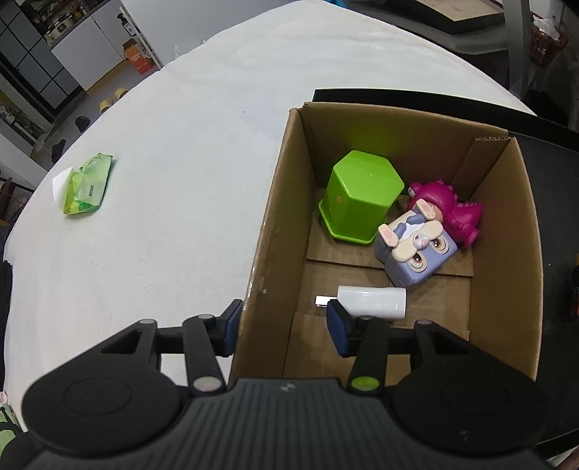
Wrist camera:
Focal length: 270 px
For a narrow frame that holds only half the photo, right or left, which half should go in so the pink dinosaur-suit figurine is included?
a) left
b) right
b) right
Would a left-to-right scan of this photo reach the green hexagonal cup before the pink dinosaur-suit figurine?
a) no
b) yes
b) yes
